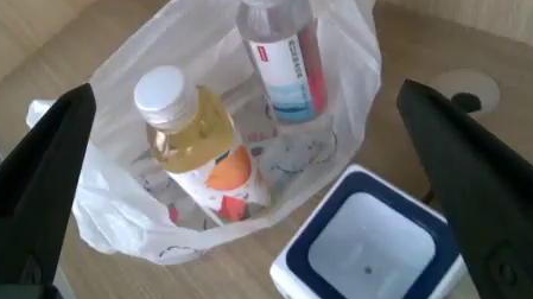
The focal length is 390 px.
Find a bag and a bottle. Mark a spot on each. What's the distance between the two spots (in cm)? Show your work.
Bag: at (140, 218), depth ≈ 31.8 cm
Bottle: at (198, 148), depth ≈ 27.8 cm
Offset in the image plane ≈ 7.8 cm
Depth offset = 31.8 - 27.8 = 4.0 cm
Distance = sqrt(offset in the image plane^2 + depth offset^2) = sqrt(7.8^2 + 4.0^2) = 8.8 cm
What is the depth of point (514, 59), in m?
0.40
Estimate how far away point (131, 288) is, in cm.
37.3
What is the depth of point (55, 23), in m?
0.69
